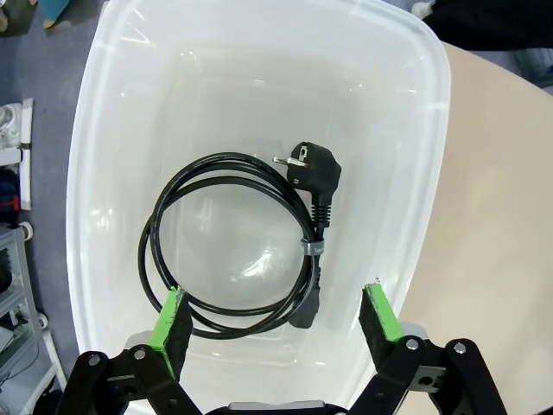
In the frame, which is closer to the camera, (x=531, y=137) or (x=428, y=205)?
(x=428, y=205)

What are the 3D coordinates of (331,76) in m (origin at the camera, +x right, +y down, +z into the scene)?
(0.048, -0.119, 0.252)

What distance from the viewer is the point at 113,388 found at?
0.087 metres

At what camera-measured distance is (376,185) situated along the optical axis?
0.231 metres

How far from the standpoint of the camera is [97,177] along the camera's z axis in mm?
172

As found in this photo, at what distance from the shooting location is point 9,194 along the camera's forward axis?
3.341 ft

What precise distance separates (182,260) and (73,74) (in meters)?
1.212

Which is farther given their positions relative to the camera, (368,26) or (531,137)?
(531,137)

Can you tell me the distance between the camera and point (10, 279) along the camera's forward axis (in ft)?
3.207

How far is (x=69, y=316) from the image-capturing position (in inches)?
48.54

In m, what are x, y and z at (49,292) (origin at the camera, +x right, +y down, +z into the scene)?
(-1.089, 0.381, 1.201)

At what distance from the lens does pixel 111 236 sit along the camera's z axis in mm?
206

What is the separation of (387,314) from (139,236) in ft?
0.713

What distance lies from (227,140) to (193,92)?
5.2cm

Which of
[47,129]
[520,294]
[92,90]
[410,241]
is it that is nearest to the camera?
[92,90]

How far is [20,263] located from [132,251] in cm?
125.1

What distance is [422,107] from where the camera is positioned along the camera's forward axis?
0.166 meters

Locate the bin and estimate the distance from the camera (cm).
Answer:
(86,173), 15.9 cm
